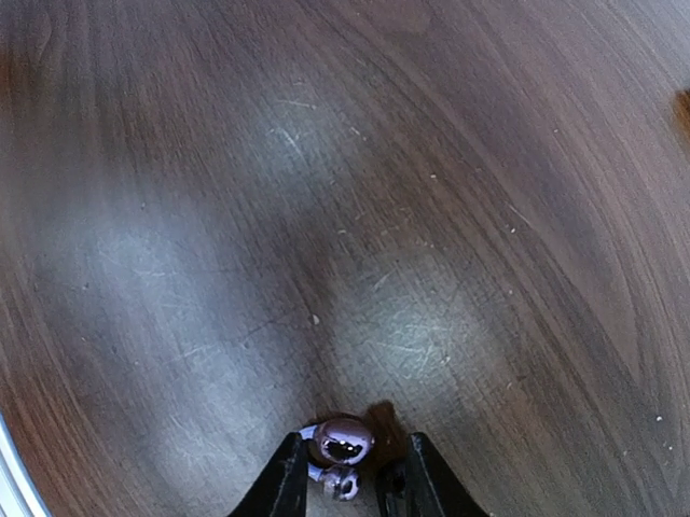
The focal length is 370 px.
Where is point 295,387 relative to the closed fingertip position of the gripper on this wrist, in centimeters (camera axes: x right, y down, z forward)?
(-2.0, -1.0, 2.5)

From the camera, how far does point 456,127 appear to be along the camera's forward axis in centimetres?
13.3

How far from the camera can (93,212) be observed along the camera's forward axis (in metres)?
0.126

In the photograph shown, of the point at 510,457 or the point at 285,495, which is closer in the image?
the point at 285,495

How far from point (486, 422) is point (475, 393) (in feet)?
0.041

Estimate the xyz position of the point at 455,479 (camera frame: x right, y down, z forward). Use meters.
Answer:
(0.023, 0.048, 0.067)

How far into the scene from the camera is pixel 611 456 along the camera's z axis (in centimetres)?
11.3

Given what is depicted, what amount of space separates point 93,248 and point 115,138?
49 millimetres

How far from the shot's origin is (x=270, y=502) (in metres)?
0.060

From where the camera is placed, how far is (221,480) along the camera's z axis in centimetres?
11.1

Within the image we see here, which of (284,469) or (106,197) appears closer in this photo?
(284,469)

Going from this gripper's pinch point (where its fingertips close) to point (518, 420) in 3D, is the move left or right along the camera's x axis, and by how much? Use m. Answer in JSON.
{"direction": "right", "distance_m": 0.060}

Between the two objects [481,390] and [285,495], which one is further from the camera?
[481,390]

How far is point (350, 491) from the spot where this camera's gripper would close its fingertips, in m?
0.031

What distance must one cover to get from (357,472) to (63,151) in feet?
0.611

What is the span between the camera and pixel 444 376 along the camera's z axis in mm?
119

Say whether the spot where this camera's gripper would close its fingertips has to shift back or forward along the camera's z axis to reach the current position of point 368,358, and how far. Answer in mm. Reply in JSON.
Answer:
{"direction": "forward", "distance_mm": 27}

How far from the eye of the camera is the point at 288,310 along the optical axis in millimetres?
121

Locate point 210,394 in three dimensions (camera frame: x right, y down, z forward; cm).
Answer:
(-4.9, 4.9, 11.6)

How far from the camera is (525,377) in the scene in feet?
0.390

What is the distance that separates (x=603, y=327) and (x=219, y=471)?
0.158 metres

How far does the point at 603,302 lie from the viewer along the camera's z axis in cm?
12.4

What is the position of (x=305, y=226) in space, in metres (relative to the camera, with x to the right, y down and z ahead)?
(-0.015, -0.010, 0.126)

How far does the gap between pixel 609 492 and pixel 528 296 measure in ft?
0.342

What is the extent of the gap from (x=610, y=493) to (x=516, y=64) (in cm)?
20.1
